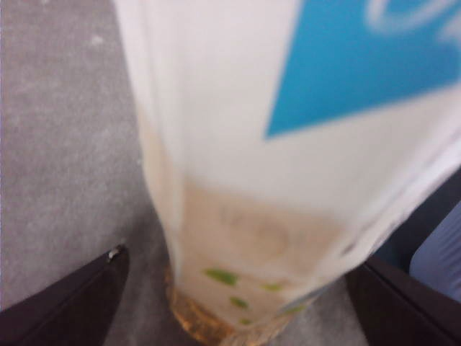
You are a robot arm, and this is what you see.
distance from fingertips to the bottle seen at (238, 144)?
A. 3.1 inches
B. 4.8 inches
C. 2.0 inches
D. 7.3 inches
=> A
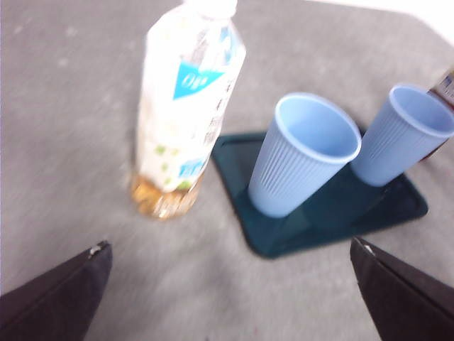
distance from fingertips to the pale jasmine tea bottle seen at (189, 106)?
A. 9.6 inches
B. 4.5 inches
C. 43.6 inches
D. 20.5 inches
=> B
